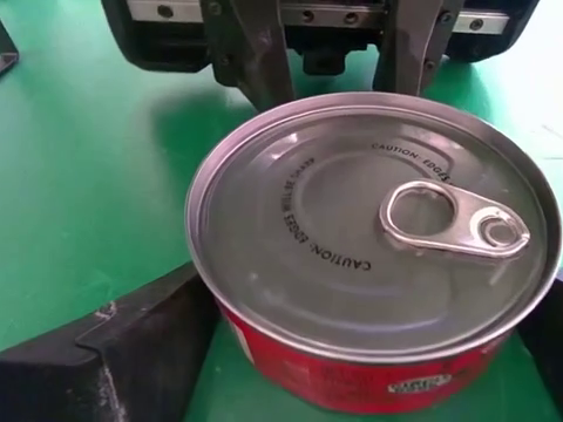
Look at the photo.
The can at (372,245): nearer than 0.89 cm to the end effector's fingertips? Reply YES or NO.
NO.
